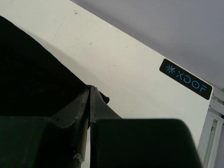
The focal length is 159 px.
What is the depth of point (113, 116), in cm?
8.1
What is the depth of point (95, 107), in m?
0.10
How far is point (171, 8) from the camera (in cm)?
25.8
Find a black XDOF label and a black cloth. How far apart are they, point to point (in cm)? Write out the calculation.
Black XDOF label: at (186, 79), depth: about 31.5 cm
Black cloth: at (12, 71), depth: about 24.3 cm
Offset in the image plane: about 30.9 cm
Depth offset = 31.5 - 24.3 = 7.2 cm
Straight-line distance = sqrt(offset in the image plane^2 + depth offset^2) = sqrt(30.9^2 + 7.2^2) = 31.7 cm
